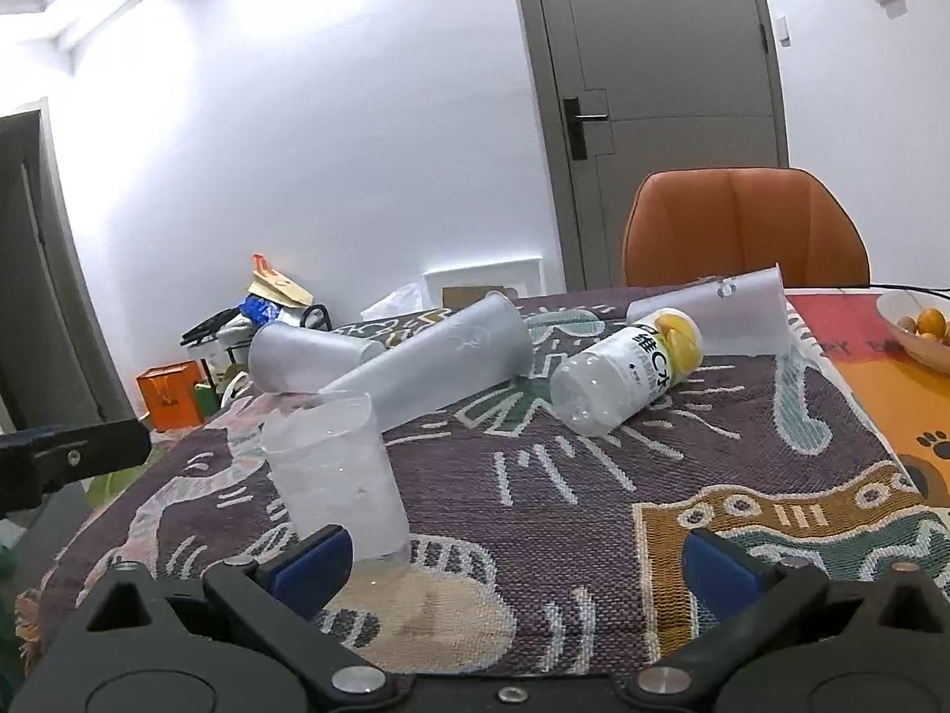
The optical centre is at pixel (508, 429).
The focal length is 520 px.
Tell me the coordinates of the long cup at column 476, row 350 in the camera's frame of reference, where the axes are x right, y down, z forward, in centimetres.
(-3.0, -4.8, 44.5)
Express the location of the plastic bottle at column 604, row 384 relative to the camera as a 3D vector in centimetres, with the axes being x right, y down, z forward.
(6.5, -1.6, 36.2)
